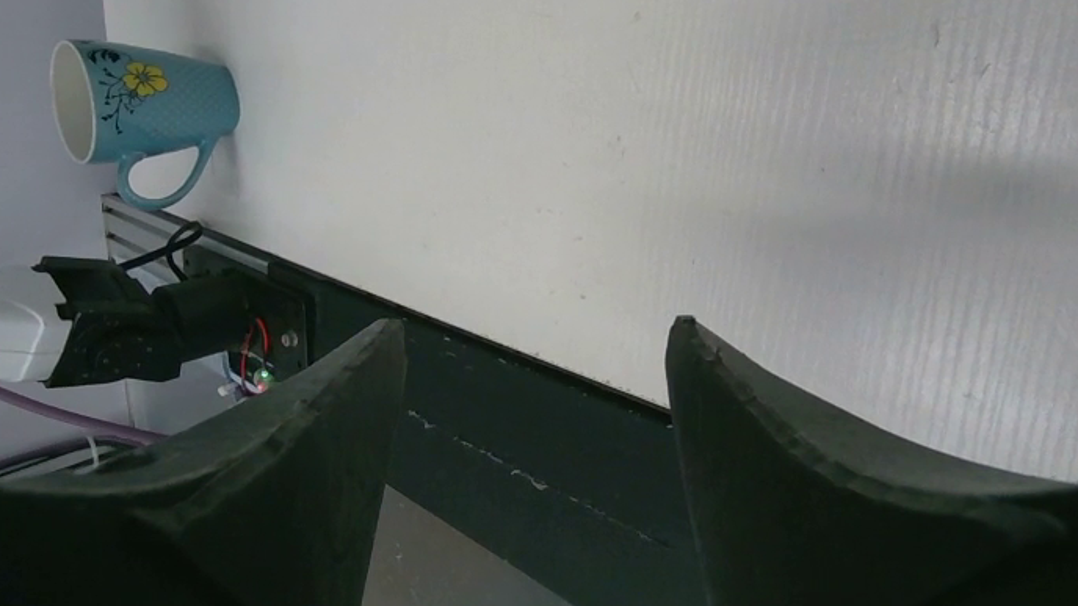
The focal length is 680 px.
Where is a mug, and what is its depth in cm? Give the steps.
Position in the image: (146, 101)
Endpoints: (124, 199), (152, 50)
Span in the image = √((152 - 124)² + (199 - 50)²) = 152 px
Real span ≈ 10.5 cm
Distance from the camera = focal length × real span / span in the image = 680 × 10.5 / 152 = 47.0 cm
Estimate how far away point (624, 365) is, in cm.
32.6
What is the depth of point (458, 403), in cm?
41.1
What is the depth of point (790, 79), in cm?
25.4
